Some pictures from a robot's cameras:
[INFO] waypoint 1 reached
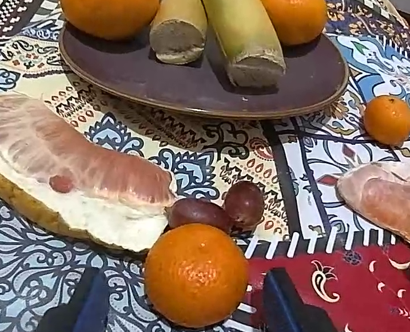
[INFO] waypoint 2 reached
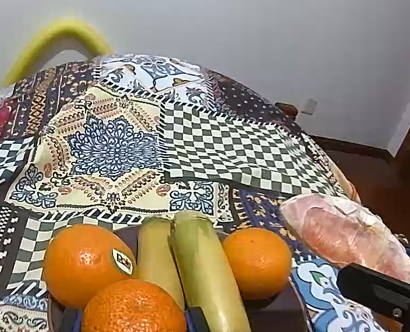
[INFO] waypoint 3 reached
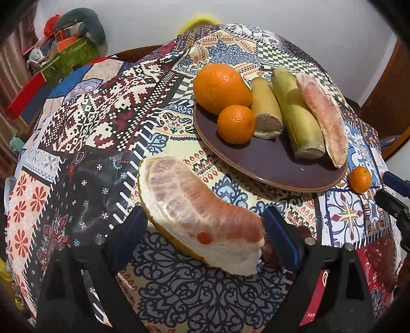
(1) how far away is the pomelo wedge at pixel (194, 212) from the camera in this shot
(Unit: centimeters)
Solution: The pomelo wedge at pixel (194, 212) sits about 10.1cm away.
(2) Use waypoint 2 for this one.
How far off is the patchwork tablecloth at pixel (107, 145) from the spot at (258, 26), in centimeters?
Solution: Straight line: 124.6cm.
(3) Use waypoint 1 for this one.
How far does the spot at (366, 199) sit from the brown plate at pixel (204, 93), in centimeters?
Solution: They're about 10.5cm apart.
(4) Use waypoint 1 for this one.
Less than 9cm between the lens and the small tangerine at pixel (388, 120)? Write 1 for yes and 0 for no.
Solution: 0
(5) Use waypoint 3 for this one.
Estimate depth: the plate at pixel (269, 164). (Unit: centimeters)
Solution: Roughly 13.7cm from the viewpoint.
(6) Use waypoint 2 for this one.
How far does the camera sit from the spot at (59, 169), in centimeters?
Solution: 36.2cm or so.
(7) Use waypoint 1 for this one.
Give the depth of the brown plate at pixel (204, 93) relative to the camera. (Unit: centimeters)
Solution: 19.7cm or so.
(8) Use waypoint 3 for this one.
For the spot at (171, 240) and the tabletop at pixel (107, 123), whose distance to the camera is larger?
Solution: Farther: the tabletop at pixel (107, 123)
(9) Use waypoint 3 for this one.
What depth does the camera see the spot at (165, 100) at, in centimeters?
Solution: 19.1cm from the camera.
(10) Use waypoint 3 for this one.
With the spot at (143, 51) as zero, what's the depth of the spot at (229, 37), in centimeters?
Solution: Just about -26.8cm.
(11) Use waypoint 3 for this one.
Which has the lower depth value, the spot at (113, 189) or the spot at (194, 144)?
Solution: Going with the spot at (113, 189).
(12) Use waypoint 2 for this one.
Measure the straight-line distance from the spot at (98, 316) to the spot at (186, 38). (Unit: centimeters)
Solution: I'd say 142.1cm.
